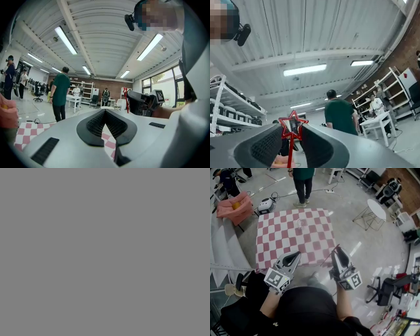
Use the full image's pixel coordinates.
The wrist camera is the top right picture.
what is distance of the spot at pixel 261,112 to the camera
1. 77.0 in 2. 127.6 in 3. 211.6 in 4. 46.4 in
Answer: 1. 77.0 in
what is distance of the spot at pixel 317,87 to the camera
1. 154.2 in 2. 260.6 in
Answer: 1. 154.2 in
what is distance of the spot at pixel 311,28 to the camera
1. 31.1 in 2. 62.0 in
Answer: 2. 62.0 in
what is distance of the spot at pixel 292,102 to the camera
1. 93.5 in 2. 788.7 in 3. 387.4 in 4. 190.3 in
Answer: 4. 190.3 in
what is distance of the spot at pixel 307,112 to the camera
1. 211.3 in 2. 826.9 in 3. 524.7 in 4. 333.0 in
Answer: 1. 211.3 in
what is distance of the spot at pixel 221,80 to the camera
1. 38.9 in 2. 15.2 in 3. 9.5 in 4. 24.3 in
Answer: 4. 24.3 in
